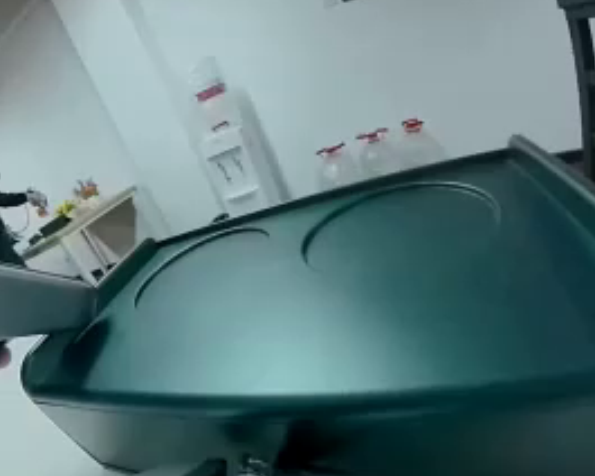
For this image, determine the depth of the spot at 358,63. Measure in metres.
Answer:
approximately 2.030 metres
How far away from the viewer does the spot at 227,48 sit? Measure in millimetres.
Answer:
approximately 2129 millimetres
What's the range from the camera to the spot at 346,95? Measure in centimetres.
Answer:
approximately 211.9 centimetres
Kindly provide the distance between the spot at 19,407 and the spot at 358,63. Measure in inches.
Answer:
approximately 89.1 inches
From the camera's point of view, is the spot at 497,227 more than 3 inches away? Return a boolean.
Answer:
true
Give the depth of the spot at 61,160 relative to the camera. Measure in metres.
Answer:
approximately 2.649 metres
